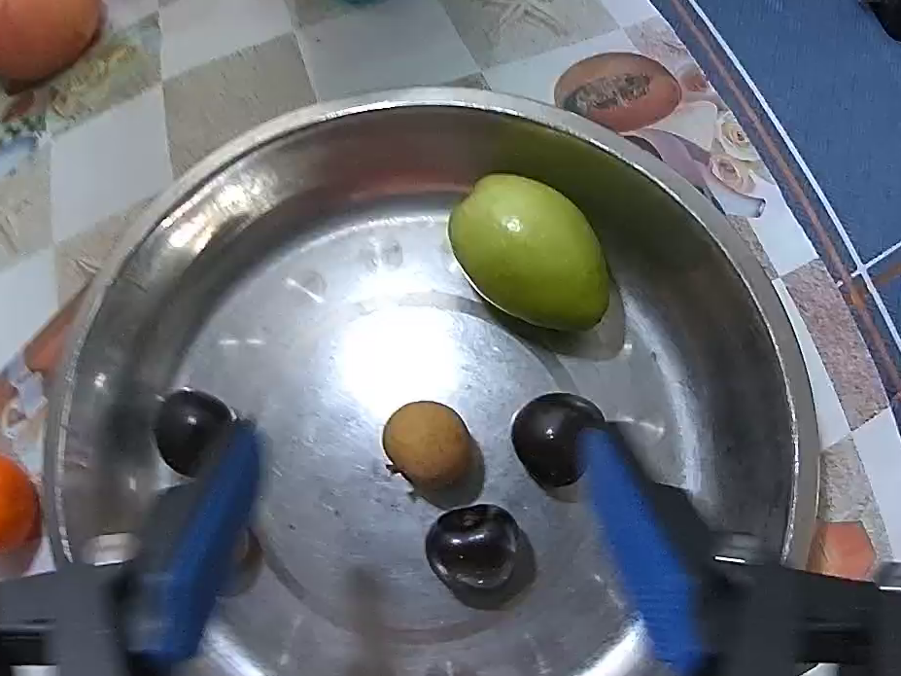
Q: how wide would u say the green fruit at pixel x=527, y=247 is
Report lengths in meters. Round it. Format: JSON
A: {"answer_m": 0.05}
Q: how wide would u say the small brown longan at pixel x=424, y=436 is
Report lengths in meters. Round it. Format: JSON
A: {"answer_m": 0.02}
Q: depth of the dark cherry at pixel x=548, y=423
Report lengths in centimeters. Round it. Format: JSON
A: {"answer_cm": 16}
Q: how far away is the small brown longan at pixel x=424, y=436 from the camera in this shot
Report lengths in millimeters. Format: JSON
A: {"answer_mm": 160}
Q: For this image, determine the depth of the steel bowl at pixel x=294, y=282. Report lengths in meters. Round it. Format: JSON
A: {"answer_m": 0.20}
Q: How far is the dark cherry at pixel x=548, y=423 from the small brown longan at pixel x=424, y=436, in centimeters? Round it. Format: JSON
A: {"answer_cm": 3}
